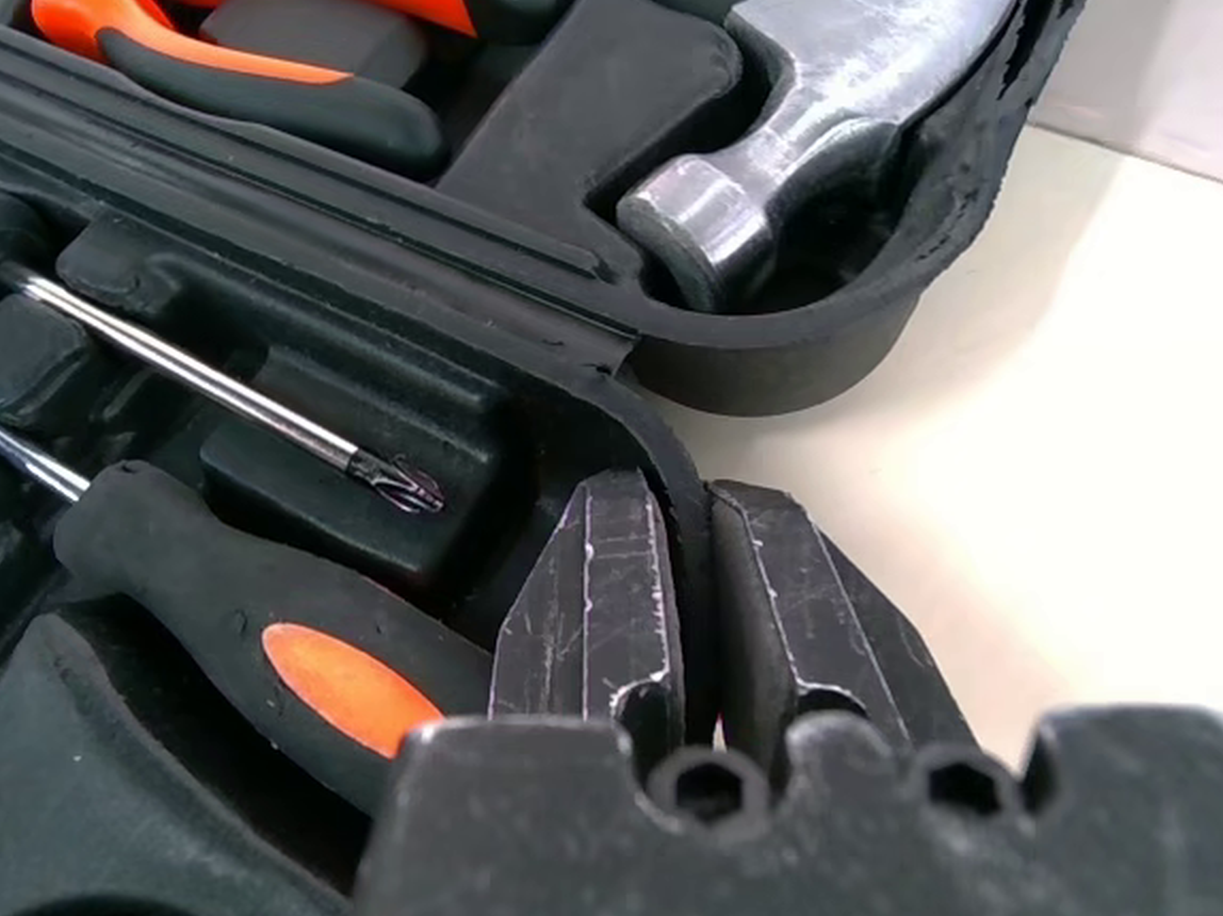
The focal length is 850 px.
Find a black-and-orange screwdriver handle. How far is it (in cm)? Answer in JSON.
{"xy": [331, 663], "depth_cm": 9.6}
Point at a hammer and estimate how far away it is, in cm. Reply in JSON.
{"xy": [861, 50], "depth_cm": 12.6}
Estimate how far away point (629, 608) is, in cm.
6.9
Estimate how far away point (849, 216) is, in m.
0.132
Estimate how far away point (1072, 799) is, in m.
0.047
